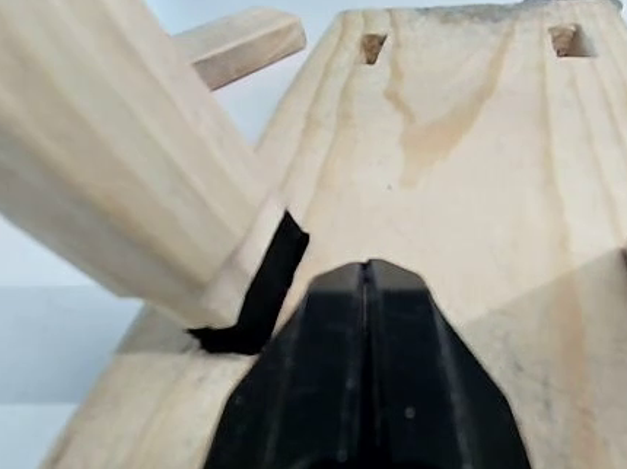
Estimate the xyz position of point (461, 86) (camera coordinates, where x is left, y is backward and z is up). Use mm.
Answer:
(-55, -163, 55)

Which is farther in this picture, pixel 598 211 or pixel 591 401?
pixel 598 211

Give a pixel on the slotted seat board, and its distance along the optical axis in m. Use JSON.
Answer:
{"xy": [506, 168], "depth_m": 0.126}

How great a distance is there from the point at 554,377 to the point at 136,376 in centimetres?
8.3

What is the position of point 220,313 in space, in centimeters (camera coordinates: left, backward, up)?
(1.8, -8.9, -1.6)

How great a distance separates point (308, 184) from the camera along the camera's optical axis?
0.439ft

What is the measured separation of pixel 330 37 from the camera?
0.209 meters

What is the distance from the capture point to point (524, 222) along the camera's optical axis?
11.0 cm

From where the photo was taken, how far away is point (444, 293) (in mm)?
97

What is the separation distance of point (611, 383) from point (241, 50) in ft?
0.802

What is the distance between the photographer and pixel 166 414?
0.280 feet

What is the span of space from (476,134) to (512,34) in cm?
8.1

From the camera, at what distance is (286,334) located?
70 millimetres

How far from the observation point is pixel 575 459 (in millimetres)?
69

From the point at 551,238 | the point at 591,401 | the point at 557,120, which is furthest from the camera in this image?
the point at 557,120

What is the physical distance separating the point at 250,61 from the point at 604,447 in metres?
0.252

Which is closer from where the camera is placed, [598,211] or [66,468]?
[66,468]

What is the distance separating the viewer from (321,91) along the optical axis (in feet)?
0.573
